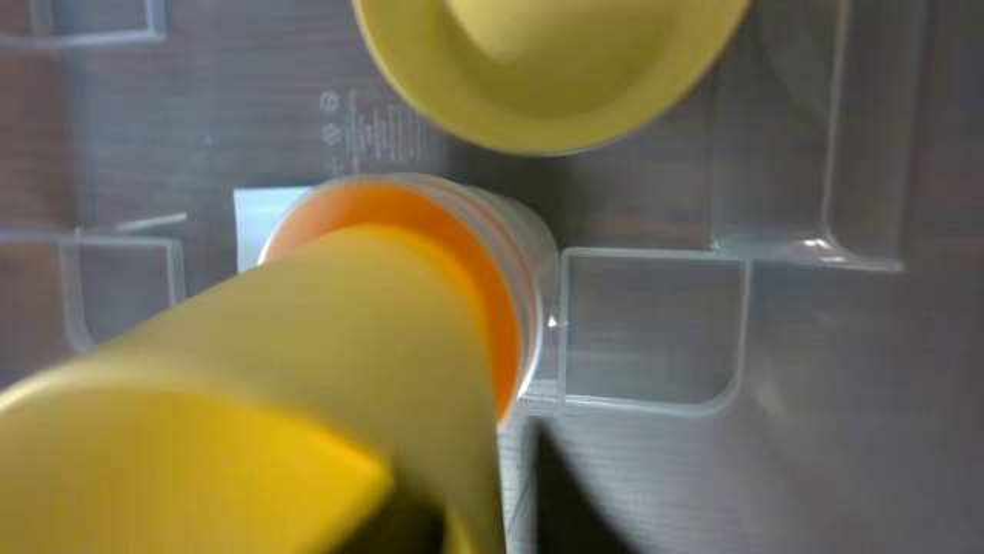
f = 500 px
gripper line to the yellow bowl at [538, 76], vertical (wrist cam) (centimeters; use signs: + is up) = 6.1
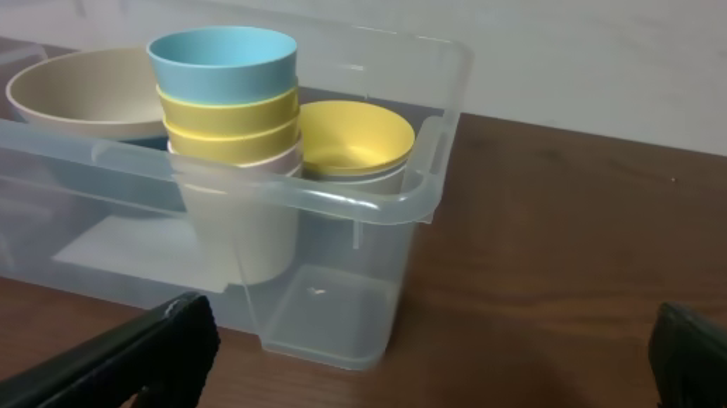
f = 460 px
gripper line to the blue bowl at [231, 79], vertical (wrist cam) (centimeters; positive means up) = 2.0
